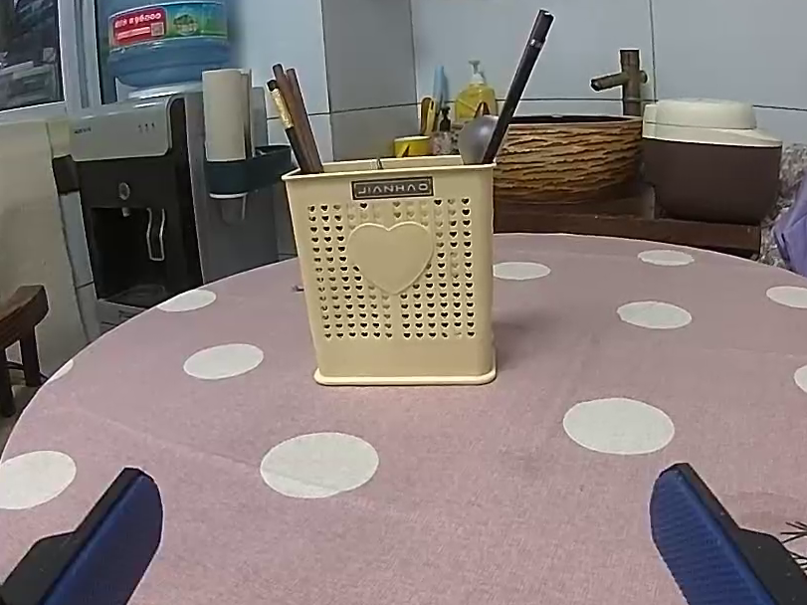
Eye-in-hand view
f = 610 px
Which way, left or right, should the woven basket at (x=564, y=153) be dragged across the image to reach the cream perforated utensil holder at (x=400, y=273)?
left
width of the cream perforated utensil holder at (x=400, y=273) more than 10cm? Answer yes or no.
yes
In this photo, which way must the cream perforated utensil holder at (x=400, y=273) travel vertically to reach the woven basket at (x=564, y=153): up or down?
up
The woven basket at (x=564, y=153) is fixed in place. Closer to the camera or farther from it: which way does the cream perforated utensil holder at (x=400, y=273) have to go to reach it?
farther
